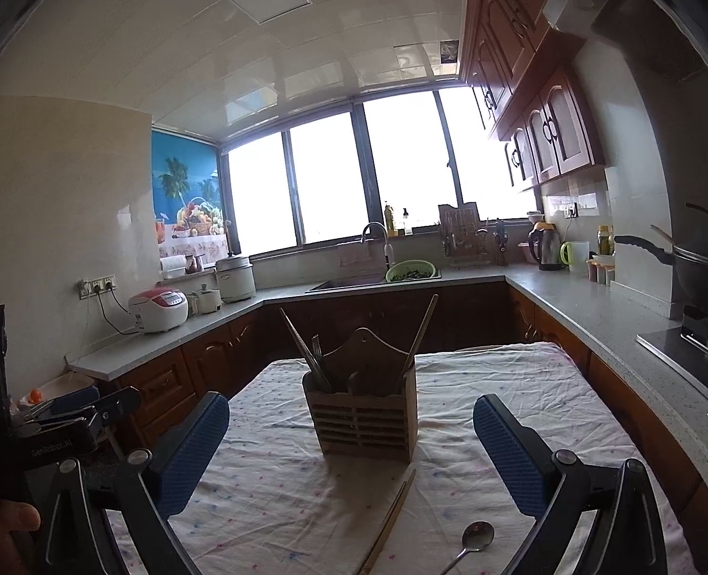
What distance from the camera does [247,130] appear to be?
7.753ft

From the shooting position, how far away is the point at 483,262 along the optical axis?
176.1cm

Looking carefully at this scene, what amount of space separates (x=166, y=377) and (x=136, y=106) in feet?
5.754

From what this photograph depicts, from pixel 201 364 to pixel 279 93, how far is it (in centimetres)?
194.4

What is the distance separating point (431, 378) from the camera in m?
0.602

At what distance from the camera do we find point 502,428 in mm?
79

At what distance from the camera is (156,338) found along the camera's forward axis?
45.39 inches

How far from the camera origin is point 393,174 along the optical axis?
2.187 m

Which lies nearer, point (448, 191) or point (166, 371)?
point (166, 371)

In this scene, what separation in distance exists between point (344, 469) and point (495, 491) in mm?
214

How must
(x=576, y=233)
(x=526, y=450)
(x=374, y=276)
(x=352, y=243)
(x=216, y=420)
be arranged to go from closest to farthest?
1. (x=526, y=450)
2. (x=216, y=420)
3. (x=576, y=233)
4. (x=374, y=276)
5. (x=352, y=243)

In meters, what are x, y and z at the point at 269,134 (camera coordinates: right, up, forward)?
(-0.751, 1.397, 2.341)

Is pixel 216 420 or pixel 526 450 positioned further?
pixel 216 420

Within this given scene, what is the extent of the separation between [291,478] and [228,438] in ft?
0.584

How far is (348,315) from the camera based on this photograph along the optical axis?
1.653 meters

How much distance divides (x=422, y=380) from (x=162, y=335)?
1232 millimetres

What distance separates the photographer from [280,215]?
2481 mm

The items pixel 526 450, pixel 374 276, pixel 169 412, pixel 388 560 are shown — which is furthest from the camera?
pixel 374 276

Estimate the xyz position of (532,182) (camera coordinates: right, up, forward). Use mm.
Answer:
(994, 605, 1350)

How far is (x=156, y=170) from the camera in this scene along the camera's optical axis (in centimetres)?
170.1

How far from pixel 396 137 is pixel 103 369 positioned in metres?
2.385

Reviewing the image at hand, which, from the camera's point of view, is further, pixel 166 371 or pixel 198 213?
pixel 198 213

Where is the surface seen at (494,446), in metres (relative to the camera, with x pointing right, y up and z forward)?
(0.049, -0.054, 0.082)
